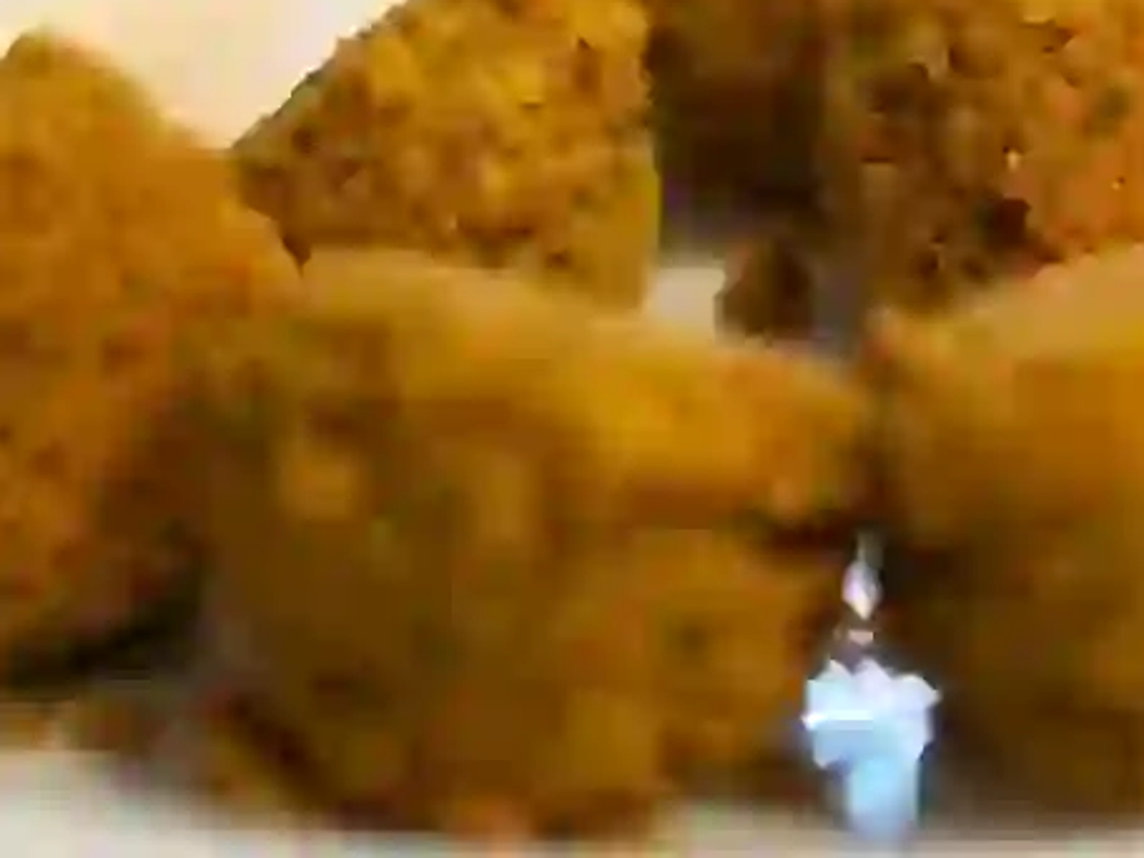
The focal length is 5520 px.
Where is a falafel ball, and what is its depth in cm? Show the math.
Location: (520, 548)
Edges: (206, 497), (839, 595)
Size in pixels = sqrt((839 - 206)**2 + (595 - 497)**2) = 641 px
True size ~ 3.5 cm
Depth = focal length * true size / size in pixels = 5520 * 3.5 / 641 = 30.1 cm
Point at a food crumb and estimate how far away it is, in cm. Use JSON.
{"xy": [68, 723], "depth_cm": 32.0}
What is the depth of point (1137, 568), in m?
0.30
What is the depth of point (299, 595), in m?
0.30
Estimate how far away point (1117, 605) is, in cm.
29.9
